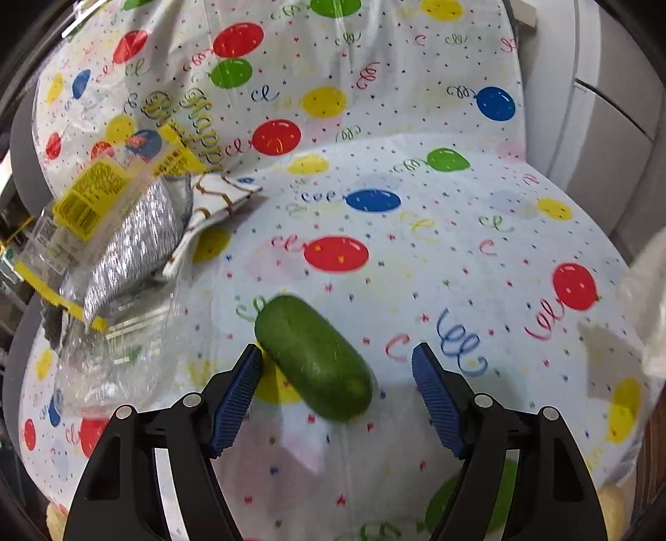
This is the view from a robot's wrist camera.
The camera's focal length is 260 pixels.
Q: Pushing the patterned paper wrapper from its right side in the image, would it travel toward the edge or the middle of the photo?
A: the edge
Q: Which side should I shove the patterned paper wrapper from, left or right, so it slides out of the frame across the more distant side edge?
A: left
Q: To drag the silver scourer away from the green cucumber, should I pull it leftward in the picture?
A: yes
Q: Suppose a bug flipped the camera feed horizontally. Would the green cucumber then show up to the right or left of the silver scourer?
A: left
Q: Suppose a leash fixed at the camera lets a toy go as far as the patterned paper wrapper at most. Could the toy get to the green cucumber?
A: yes
